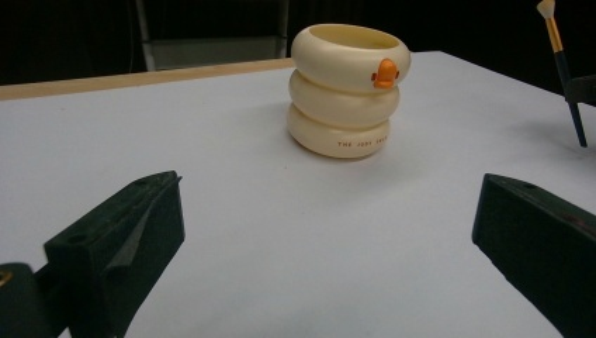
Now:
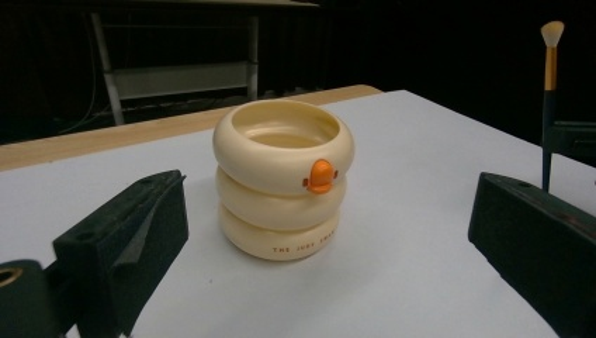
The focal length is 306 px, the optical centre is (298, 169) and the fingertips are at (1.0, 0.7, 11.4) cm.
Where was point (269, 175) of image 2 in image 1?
[343, 70]
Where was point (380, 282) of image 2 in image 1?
[425, 179]
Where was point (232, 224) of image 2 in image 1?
[302, 124]
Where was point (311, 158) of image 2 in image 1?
[378, 57]
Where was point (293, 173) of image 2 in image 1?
[363, 69]
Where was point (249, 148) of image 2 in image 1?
[327, 48]
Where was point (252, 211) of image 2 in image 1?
[322, 108]
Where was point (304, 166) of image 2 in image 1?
[373, 63]
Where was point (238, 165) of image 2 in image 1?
[316, 63]
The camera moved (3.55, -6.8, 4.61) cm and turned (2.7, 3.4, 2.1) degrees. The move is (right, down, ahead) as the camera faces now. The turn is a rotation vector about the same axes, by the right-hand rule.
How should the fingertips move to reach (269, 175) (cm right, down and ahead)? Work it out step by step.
In image 1: (343, 70)
Lens distortion: small
Corrected for the turn = (343, 70) rotated by (-2.7, -3.4, -2.1) degrees = (321, 85)
Disparity in y = 85 - 175 = -90 px
Pixels from centre = 85 - 169 = -84 px
Depth = (focal length × move down - pixels from centre × move ahead) / disparity = (306 × (-6.8) - (-84) × 4.61) / (-90) = (-2080.8 - (-387.24)) / (-90) = -1693.56 / (-90) = 18.8 cm
Right of the camera = (x - centre x) × depth / focal length = (269 - 298) × 18.8 / 306 = -1.8 cm
Down from the camera = (y - centre y) × depth / focal length = (175 - 169) × 18.8 / 306 = 0.4 cm
From the fingertips = (right, down, depth) - fingertips = (-1.8, 0.4, 18.8) - (1.0, 0.7, 11.4) = (-2.8, -0.3, 7.4) cm
Would closing now pinch that exact spot? no
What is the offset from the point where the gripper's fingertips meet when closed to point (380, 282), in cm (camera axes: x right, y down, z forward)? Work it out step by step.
In image 1: (425, 179)
Lens distortion: small
Corrected for the turn = (425, 179) rotated by (-2.7, -3.4, -2.1) degrees = (405, 189)
Disparity in y = 189 - 282 = -93 px
Pixels from centre = 189 - 169 = 20 px
Depth = (focal length × move down - pixels from centre × move ahead) / disparity = (306 × (-6.8) - 20 × 4.61) / (-93) = (-2080.8 - 92.2) / (-93) = -2173 / (-93) = 23.4 cm
Right of the camera = (x - centre x) × depth / focal length = (380 - 298) × 23.4 / 306 = 6.3 cm
Down from the camera = (y - centre y) × depth / focal length = (282 - 169) × 23.4 / 306 = 8.6 cm
From the fingertips = (right, down, depth) - fingertips = (6.3, 8.6, 23.4) - (1.0, 0.7, 11.4) = (5.3, 7.9, 12.0) cm
Would closing now pinch that exact spot? no
